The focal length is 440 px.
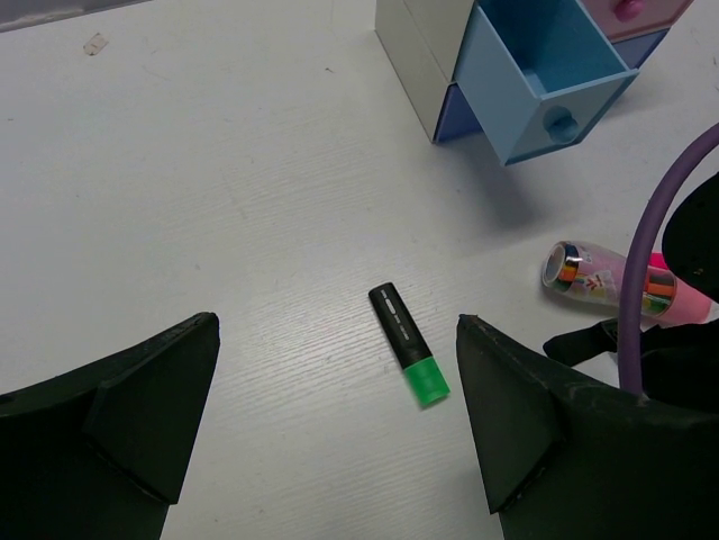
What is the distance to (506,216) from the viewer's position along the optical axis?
1.386ft

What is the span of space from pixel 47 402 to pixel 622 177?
1.655 feet

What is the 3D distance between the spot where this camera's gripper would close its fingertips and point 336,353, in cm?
23.0

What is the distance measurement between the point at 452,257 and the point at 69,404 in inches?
14.33

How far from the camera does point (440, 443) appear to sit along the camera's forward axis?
0.349 meters

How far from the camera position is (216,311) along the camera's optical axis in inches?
15.19

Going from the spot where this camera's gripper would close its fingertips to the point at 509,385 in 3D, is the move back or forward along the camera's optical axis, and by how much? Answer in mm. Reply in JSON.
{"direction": "back", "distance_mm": 50}

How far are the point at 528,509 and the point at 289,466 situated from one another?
28.6 cm

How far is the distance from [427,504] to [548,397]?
297 mm

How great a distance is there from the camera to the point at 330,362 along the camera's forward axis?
37.1cm

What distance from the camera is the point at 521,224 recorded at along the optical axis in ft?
1.377

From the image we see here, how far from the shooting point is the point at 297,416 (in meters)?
0.355

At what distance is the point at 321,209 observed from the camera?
1.386 feet

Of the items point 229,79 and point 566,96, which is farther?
point 229,79

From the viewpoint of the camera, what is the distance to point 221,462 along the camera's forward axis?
34.2 cm

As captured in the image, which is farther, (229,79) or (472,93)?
(229,79)

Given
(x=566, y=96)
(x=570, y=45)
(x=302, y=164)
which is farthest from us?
(x=302, y=164)

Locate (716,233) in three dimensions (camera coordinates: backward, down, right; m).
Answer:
(-0.170, -0.016, 0.143)

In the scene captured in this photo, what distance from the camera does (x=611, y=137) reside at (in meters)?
0.457

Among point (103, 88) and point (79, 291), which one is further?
point (103, 88)

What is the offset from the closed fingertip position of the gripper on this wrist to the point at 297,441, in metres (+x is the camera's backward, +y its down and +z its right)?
(-0.199, 0.116, -0.037)

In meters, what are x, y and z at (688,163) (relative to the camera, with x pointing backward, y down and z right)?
(-0.162, -0.041, 0.125)

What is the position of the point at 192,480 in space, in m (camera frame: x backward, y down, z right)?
(-0.338, 0.159, -0.122)

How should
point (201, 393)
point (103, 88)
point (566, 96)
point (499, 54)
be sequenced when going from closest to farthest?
point (201, 393)
point (566, 96)
point (499, 54)
point (103, 88)

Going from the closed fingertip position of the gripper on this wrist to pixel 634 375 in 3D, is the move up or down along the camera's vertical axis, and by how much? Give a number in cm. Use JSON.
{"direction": "down", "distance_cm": 2.1}

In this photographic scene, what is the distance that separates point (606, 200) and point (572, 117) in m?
0.156

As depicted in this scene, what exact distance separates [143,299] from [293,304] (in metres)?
0.134
